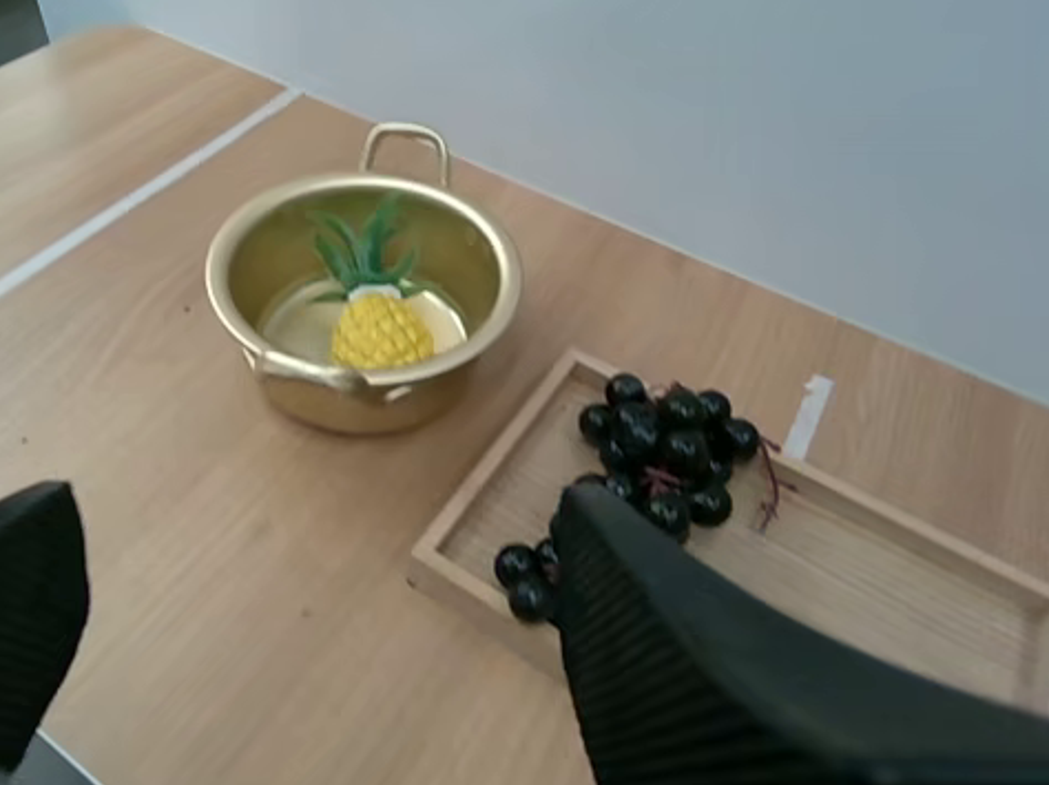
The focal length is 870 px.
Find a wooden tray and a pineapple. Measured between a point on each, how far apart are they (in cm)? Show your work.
Wooden tray: pixel (842, 562), depth ≈ 41.1 cm
Pineapple: pixel (379, 335), depth ≈ 43.6 cm
Gap across the image ≈ 24.8 cm
Depth gap = 43.6 − 41.1 = 2.5 cm
Distance = √(gap across the image² + depth gap²) = √(24.8² + 2.5²) = 24.9 cm
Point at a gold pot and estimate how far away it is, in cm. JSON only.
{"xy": [266, 275], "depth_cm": 50.2}
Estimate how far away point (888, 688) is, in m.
0.064
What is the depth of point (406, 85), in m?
0.643
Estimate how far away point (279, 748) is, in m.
0.346
